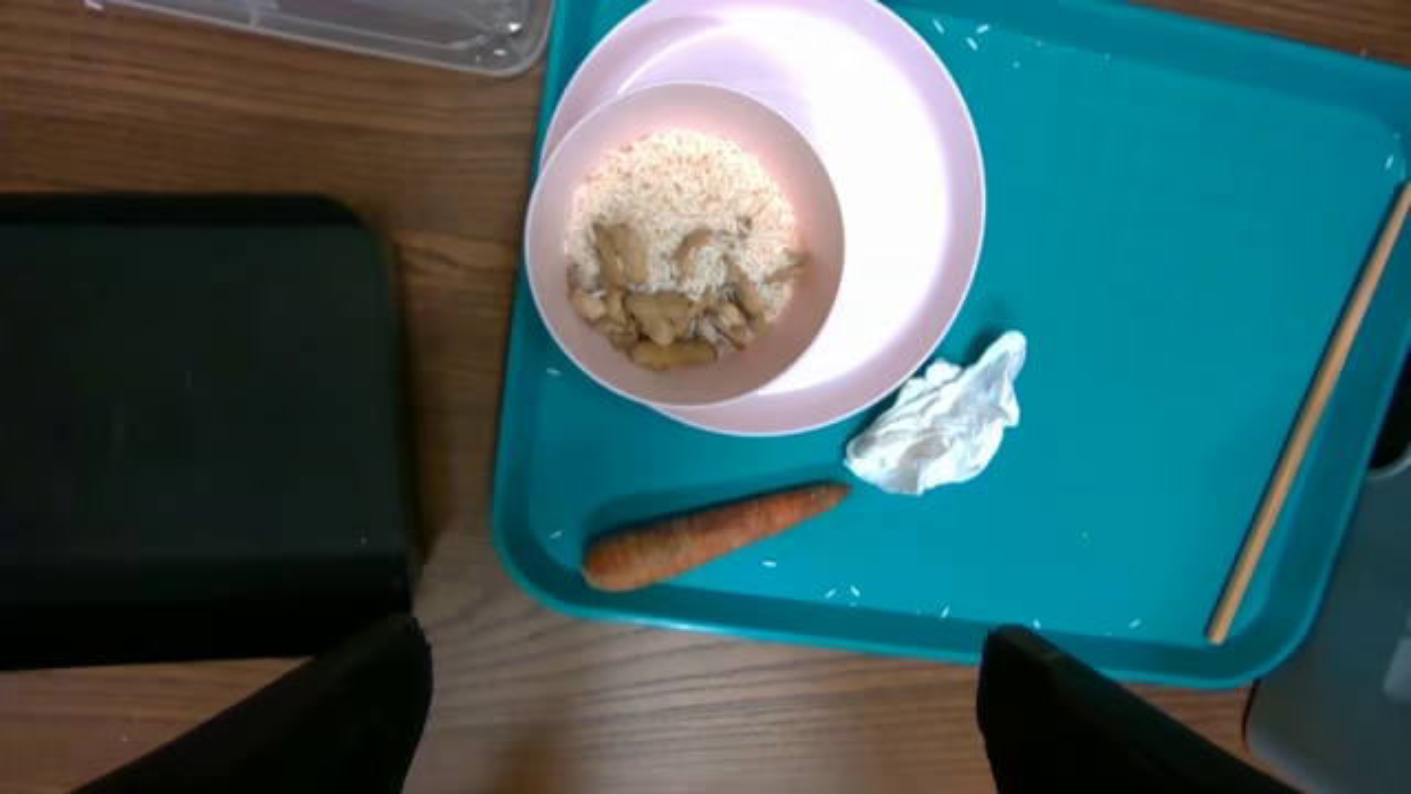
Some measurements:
(1) Told to pick the object farther right in the photo, which should the robot choose: the white tissue or the carrot?
Solution: The white tissue.
(2) Would a gripper moving from the carrot to the white tissue need to go rightward in the frame?
Solution: Yes.
